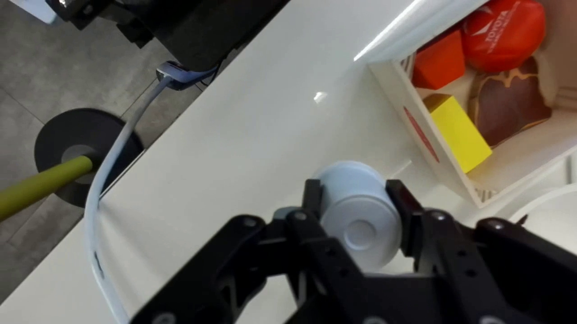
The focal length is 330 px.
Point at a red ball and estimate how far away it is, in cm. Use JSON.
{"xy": [503, 27], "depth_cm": 22.4}
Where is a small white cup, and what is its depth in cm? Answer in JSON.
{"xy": [359, 215], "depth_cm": 14.3}
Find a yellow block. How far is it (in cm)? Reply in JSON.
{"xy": [465, 141], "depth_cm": 26.1}
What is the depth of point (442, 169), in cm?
26.8
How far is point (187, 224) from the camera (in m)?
0.31
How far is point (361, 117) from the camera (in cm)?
29.1
